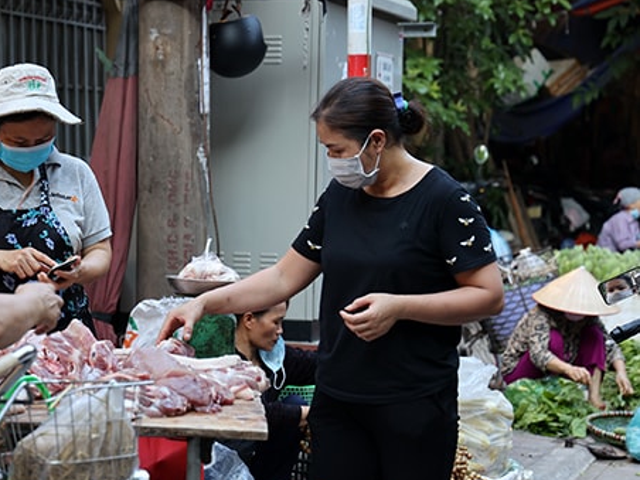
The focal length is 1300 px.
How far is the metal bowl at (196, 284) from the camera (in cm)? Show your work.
Edge pixels: (166, 276), (233, 282)
Real size ≈ 29.8 cm
Size in pixels = √((233 - 166)² + (282 - 276)²) = 67 px
Depth = focal length · real size / size in pixels = 1300 · 29.8 / 67 = 578.2 cm
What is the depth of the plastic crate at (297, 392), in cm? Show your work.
Edge pixels: (281, 390), (312, 398)
Real size ≈ 15.2 cm
Size in pixels = √((312 - 281)² + (398 - 390)²) = 32 px
Depth = focal length · real size / size in pixels = 1300 · 15.2 / 32 = 617.5 cm
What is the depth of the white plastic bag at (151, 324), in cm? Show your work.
Edge pixels: (123, 347), (189, 298)
Real size ≈ 37.4 cm
Size in pixels = √((189 - 123)² + (347 - 298)²) = 82 px
Depth = focal length · real size / size in pixels = 1300 · 37.4 / 82 = 592.9 cm
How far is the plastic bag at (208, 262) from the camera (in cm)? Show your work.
Edge pixels: (176, 276), (239, 276)
Real size ≈ 28.5 cm
Size in pixels = 239 - 176 = 63 px
Depth = focal length · real size / size in pixels = 1300 · 28.5 / 63 = 588.1 cm
